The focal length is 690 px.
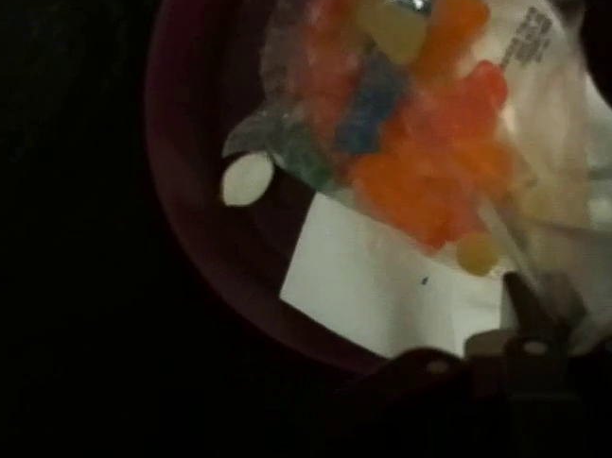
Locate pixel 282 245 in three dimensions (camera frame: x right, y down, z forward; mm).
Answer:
(-8, 6, 239)

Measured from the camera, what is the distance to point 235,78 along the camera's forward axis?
0.21 m

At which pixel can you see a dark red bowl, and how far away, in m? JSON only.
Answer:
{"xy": [183, 142], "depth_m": 0.211}

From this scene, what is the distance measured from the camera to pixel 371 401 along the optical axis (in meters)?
0.11

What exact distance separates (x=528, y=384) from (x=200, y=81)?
0.13 metres

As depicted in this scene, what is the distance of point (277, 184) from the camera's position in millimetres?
229

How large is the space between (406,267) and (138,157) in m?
0.09

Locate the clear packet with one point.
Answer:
(419, 123)

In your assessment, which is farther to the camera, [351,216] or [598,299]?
[351,216]

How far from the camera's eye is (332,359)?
247 millimetres

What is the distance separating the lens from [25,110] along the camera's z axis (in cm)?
22.1

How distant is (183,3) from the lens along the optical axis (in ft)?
0.61

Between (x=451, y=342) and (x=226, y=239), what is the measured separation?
8.1 centimetres

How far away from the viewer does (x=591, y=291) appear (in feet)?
0.47

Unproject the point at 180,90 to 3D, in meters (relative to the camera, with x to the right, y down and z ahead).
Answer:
(-0.034, -0.039, 0.201)

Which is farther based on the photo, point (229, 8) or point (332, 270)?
point (332, 270)

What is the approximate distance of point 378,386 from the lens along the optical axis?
0.11m

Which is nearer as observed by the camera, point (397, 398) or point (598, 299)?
point (397, 398)

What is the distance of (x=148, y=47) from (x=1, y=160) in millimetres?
71
